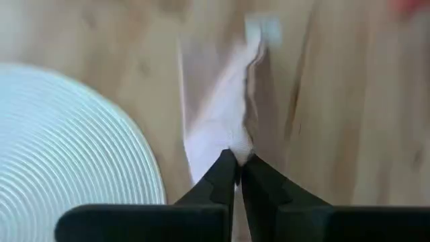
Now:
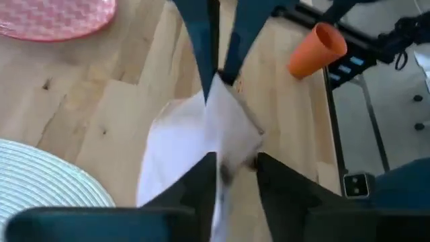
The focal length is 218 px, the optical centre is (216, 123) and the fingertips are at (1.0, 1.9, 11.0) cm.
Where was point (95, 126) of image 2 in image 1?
[136, 64]
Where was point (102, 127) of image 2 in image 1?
[143, 65]
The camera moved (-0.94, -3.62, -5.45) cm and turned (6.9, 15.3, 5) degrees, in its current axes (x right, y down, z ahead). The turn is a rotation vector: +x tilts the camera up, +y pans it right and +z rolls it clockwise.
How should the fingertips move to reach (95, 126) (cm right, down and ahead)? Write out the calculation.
Match in image 1: (136, 64)
Lens distortion: small
Corrected for the turn = (136, 64) rotated by (-6.9, -15.3, -5) degrees = (59, 96)
Parallax in x = 59 - 95 = -36 px
Pixels from centre = 59 - 216 = -157 px
Depth = (focal length * move right - pixels from centre * move ahead) / parallax = (218 * (-0.94) - (-157) * (-5.45)) / (-36) = (-204.92 - 855.65) / (-36) = -1060.57 / (-36) = 29.5 cm
Right of the camera ≈ -16.6 cm
Down from the camera ≈ 0.5 cm
Offset = (right, down, depth) - fingertips = (-16.6, 0.5, 29.5) - (1.0, 1.9, 11.0) = (-17.6, -1.4, 18.5) cm
Would the fingertips close on that exact spot? no
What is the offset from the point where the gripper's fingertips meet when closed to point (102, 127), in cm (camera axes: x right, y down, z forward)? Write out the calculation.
Match in image 1: (143, 65)
Lens distortion: small
Corrected for the turn = (143, 65) rotated by (-6.9, -15.3, -5) degrees = (68, 96)
Parallax in x = 68 - 102 = -34 px
Pixels from centre = 68 - 216 = -148 px
Depth = (focal length * move right - pixels from centre * move ahead) / parallax = (218 * (-0.94) - (-148) * (-5.45)) / (-34) = (-204.92 - 806.6) / (-34) = -1011.52 / (-34) = 29.8 cm
Right of the camera ≈ -15.8 cm
Down from the camera ≈ 0.6 cm
Offset = (right, down, depth) - fingertips = (-15.8, 0.6, 29.8) - (1.0, 1.9, 11.0) = (-16.8, -1.3, 18.8) cm
Would the fingertips close on that exact spot? no
